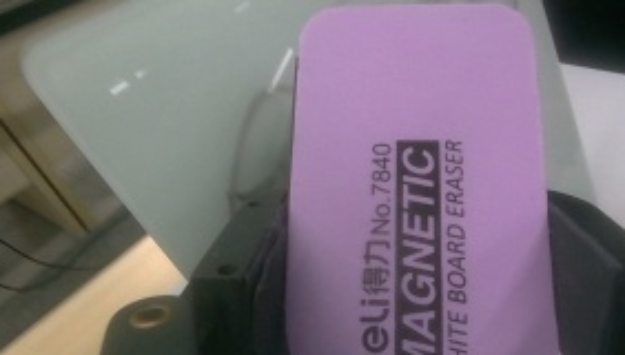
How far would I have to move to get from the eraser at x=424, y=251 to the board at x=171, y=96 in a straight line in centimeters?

around 8.4cm

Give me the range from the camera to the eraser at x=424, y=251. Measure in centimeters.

around 8.6cm

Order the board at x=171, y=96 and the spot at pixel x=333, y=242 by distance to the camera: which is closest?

the spot at pixel x=333, y=242

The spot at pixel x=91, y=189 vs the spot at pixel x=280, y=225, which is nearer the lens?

the spot at pixel x=280, y=225

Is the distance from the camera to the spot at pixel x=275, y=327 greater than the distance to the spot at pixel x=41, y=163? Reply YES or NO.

NO

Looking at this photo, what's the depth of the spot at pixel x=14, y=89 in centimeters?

around 127.5cm

